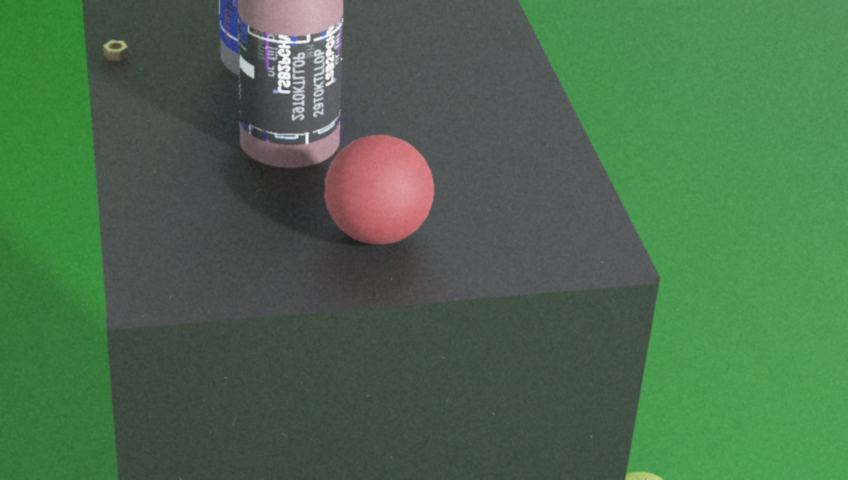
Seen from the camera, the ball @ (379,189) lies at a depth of 828mm.
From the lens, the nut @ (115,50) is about 1000mm away.
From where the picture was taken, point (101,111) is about 956mm away.
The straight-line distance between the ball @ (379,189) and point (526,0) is 1862mm.
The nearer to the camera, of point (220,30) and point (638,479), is point (220,30).
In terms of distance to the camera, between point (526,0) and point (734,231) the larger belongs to point (526,0).
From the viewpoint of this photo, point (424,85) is 999mm away.
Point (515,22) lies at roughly 1069mm from the camera.
